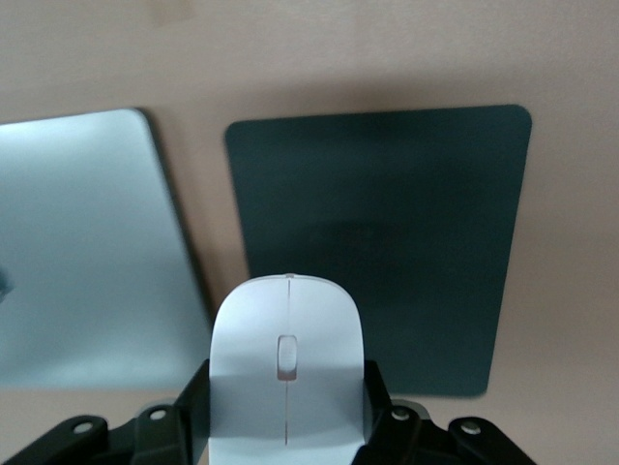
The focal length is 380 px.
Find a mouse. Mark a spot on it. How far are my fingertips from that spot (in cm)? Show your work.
Where the fingertips would meet: at (289, 378), depth: about 16.4 cm
Mouse: at (286, 374), depth: about 13.9 cm
Forward = object depth - fingertip depth = 13.9 - 16.4 = -2.5 cm
Right of the fingertips: about 0.1 cm
Down from the fingertips: about -1.1 cm
Total distance = sqrt(forward^2 + right^2 + down^2) = sqrt((-2.5)^2 + 0.1^2 + (-1.1)^2) = 2.7 cm
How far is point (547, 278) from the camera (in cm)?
22.8
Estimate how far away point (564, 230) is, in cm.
21.4
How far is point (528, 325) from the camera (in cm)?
24.5
